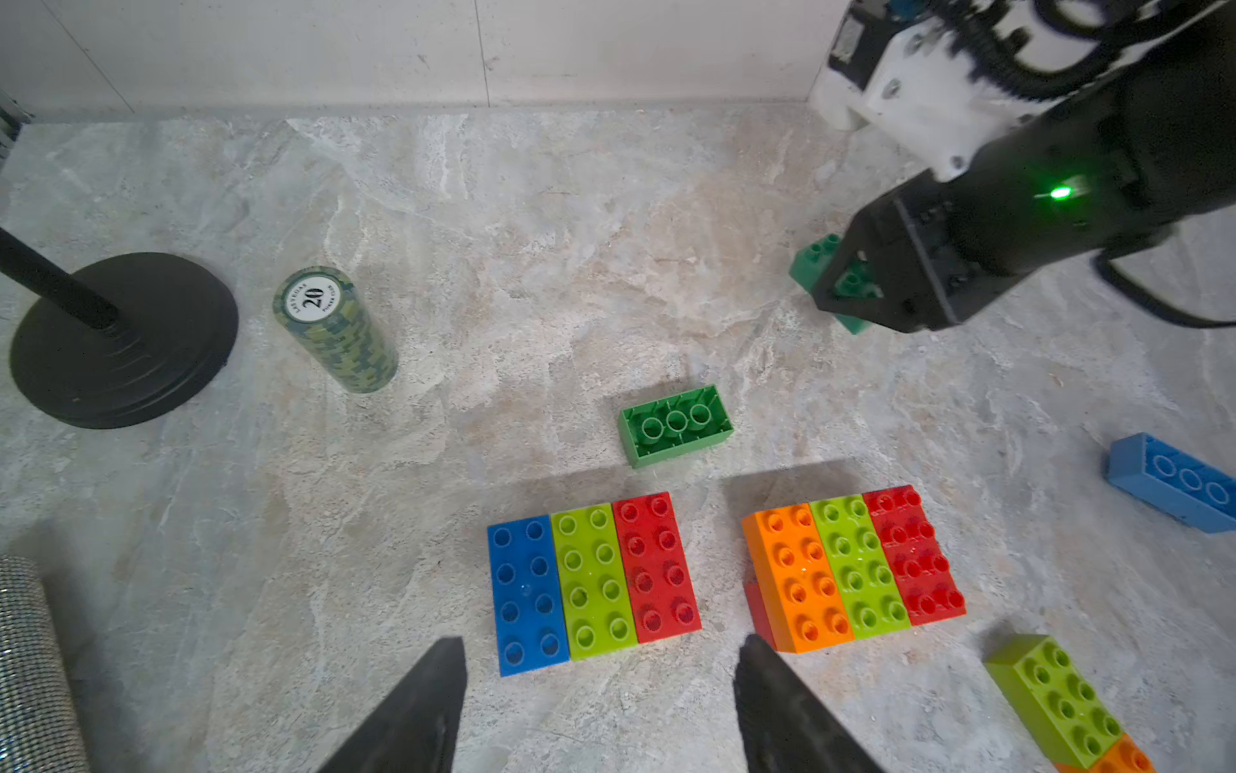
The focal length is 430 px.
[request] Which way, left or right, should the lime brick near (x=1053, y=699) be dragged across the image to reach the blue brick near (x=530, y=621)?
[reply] left
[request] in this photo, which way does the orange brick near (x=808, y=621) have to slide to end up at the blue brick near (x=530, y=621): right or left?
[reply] left
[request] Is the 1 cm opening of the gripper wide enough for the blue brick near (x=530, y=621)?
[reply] no
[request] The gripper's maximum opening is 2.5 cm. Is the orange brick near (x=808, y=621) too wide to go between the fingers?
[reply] yes
